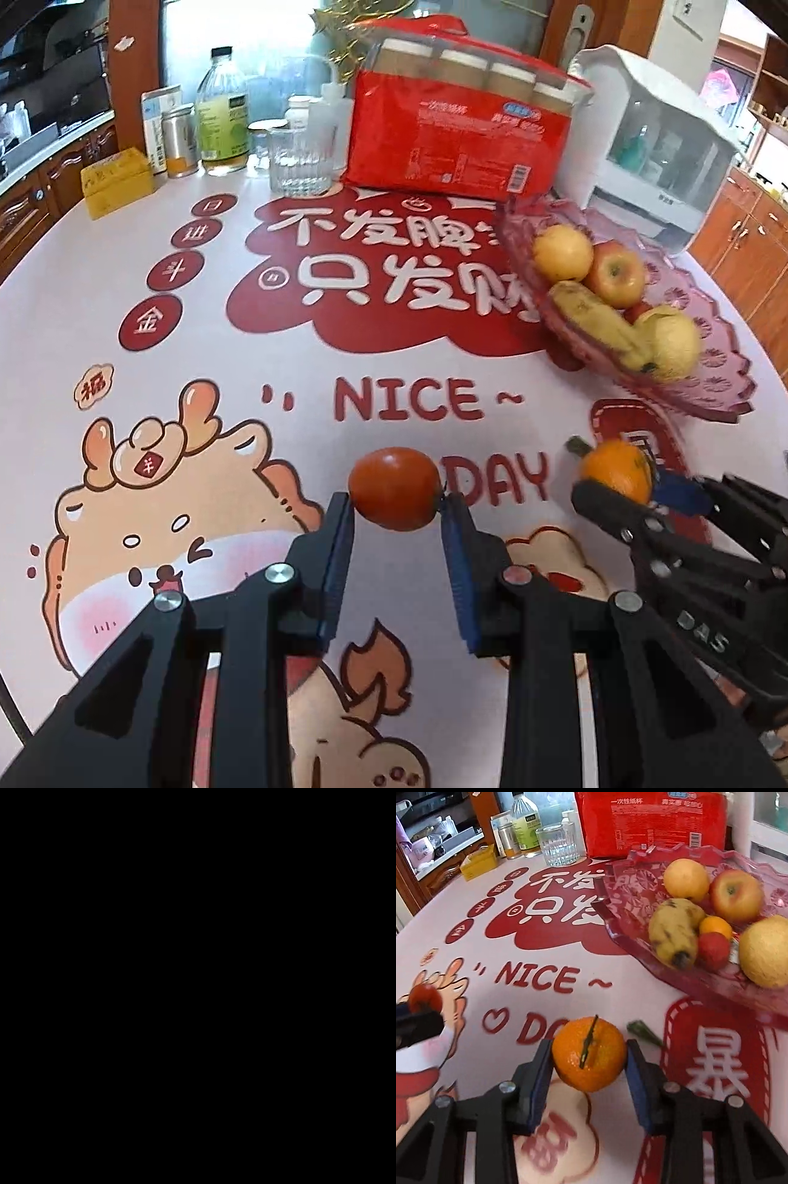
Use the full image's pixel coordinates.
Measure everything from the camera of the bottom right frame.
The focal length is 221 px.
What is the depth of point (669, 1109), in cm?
6.9
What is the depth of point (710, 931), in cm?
18.2
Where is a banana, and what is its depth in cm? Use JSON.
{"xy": [674, 932], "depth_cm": 12.1}
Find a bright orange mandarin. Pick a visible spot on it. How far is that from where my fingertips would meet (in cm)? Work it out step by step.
Where the fingertips would meet: at (590, 1048), depth ≈ 12.9 cm
Bright orange mandarin: at (589, 1058), depth ≈ 9.8 cm
Forward = object depth - fingertip depth = 9.8 - 12.9 = -3.1 cm
Right of the fingertips ≈ 0.0 cm
Down from the fingertips ≈ -0.4 cm
Distance = sqrt(forward^2 + right^2 + down^2) = sqrt((-3.1)^2 + 0.0^2 + (-0.4)^2) = 3.1 cm
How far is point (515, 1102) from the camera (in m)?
0.073
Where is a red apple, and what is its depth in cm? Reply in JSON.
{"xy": [737, 895], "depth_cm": 17.4}
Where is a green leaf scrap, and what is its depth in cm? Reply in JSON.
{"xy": [644, 1030], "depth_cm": 16.6}
